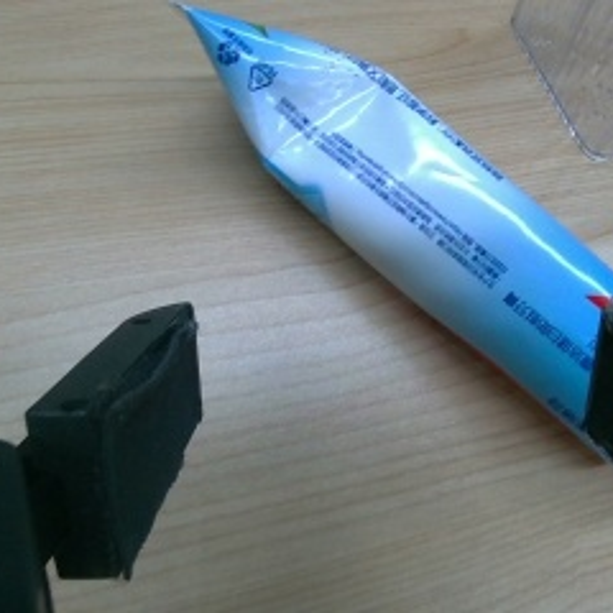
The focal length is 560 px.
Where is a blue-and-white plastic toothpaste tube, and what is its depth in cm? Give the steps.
Position in the image: (358, 149)
Edge pixels: (357, 252), (458, 137)
Span in the image = √((458 − 357)² + (252 − 137)²) = 153 px
Real span ≈ 4.3 cm
Depth = focal length × real span / span in the image = 560 × 4.3 / 153 = 15.7 cm
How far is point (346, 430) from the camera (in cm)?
15.7
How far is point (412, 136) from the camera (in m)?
0.156
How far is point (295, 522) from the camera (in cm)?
14.6
